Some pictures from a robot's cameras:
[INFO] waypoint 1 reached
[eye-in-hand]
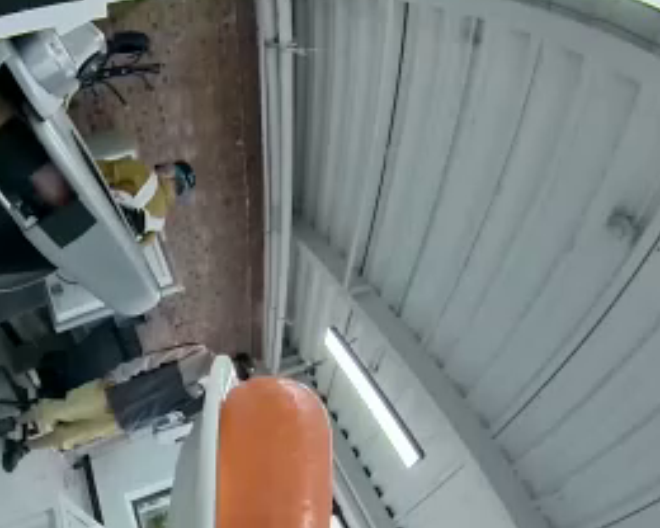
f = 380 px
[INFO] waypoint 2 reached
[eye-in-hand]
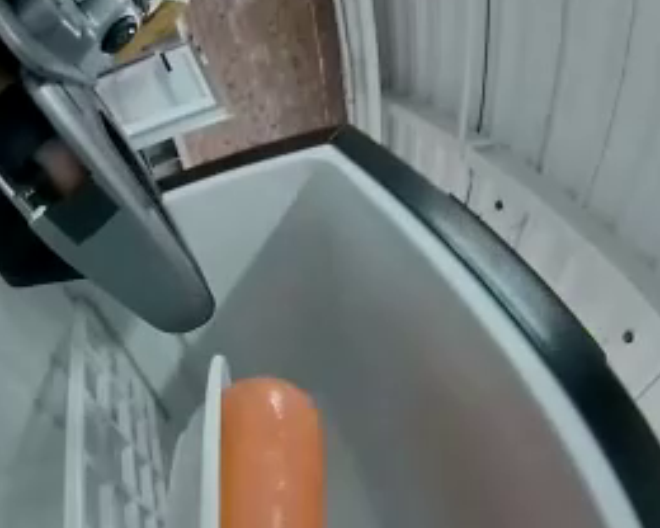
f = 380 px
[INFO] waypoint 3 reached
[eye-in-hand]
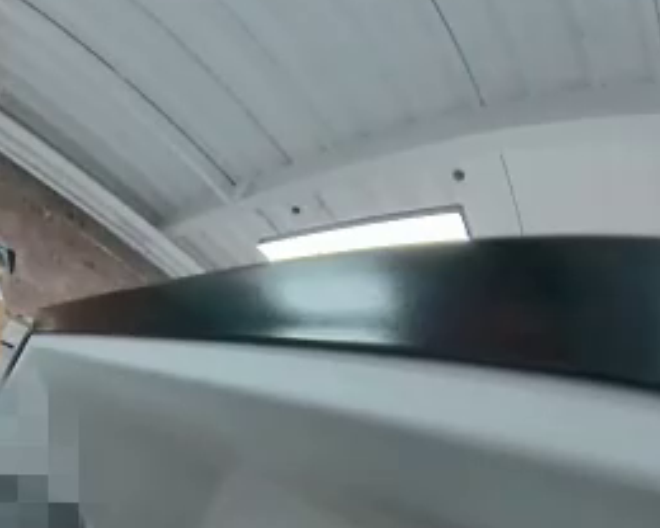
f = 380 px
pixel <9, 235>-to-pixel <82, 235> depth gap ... 1.5 ft
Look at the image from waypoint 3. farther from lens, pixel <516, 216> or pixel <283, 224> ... Pixel <283, 224>
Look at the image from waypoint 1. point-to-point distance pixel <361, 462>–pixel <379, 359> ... 4.6 ft
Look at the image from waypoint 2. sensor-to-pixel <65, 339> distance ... 0.6 ft
